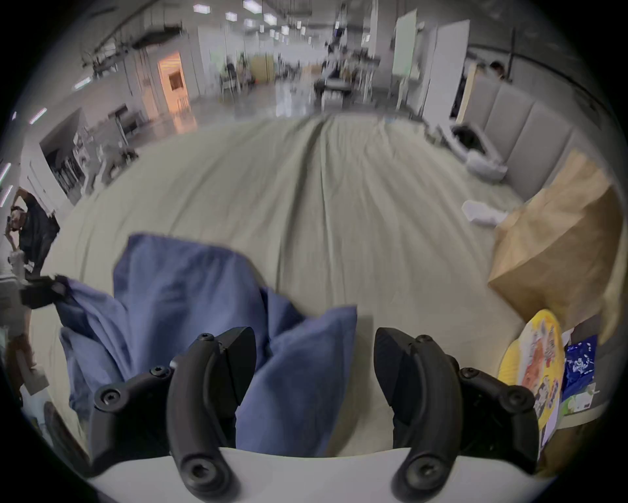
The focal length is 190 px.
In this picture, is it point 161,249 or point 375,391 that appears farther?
point 161,249

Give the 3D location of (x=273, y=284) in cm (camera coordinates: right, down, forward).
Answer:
(-4.5, 3.6, 20.2)

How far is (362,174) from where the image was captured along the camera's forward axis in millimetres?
315

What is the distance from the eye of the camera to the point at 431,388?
0.046 meters

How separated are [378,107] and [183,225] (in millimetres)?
3360

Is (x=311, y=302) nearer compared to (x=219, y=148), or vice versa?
(x=311, y=302)

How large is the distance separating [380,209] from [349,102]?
3338mm

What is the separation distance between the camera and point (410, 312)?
18.3 centimetres

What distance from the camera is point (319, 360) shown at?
0.142 meters

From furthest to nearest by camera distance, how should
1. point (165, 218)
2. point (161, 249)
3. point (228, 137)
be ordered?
point (228, 137), point (165, 218), point (161, 249)

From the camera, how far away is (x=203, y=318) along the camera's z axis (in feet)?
0.573

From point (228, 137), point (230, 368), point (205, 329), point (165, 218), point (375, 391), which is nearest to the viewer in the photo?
point (230, 368)

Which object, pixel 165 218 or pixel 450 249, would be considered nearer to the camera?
pixel 450 249

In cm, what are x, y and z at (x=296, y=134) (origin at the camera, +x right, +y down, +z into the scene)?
(-4.5, -30.4, 42.1)

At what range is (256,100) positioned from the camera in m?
2.581

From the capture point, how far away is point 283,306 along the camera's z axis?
17.7 centimetres

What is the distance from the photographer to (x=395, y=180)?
307mm

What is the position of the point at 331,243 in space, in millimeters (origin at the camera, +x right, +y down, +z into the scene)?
(22, -10, 231)

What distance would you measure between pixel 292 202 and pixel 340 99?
3.117 metres

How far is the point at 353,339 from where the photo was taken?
16.1cm

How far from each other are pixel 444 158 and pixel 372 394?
54.2 centimetres

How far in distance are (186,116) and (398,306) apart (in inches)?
173.58

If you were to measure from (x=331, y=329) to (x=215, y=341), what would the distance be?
109 mm
